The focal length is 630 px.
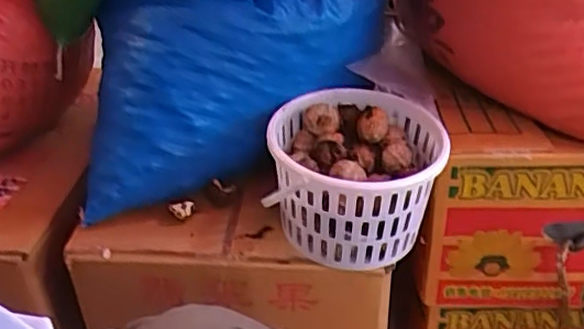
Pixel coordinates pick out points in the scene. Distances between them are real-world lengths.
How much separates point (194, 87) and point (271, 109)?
0.266 ft

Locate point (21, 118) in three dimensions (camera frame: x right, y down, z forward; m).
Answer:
(-0.312, -0.053, 0.738)

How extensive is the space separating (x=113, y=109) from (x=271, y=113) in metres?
0.163

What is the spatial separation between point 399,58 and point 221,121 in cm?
23.6

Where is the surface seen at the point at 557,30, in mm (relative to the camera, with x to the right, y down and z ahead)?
(252, -128, 590)

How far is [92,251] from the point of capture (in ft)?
2.118

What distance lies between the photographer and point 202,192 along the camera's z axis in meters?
0.685

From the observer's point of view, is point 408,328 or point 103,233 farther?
point 408,328

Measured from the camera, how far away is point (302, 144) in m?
0.654

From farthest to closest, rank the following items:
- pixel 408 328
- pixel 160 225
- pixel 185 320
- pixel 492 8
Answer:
pixel 408 328 > pixel 160 225 > pixel 492 8 > pixel 185 320

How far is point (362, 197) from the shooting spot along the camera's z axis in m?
0.558

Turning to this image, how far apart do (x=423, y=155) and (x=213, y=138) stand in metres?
0.221

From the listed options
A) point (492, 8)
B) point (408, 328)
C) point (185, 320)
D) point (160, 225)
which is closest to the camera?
point (185, 320)

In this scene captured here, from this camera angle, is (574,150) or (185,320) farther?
(574,150)

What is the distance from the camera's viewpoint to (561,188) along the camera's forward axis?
64.0 centimetres

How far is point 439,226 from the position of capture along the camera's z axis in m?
0.675

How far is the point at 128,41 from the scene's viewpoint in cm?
64.7

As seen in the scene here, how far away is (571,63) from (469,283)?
0.904 feet

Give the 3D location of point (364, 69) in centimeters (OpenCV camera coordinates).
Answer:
(7.6, -9.8, 65.2)

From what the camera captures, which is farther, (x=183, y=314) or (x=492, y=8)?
(x=492, y=8)

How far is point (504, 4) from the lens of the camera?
1.946 ft

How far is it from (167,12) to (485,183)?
361 mm

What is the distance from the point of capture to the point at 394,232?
599mm
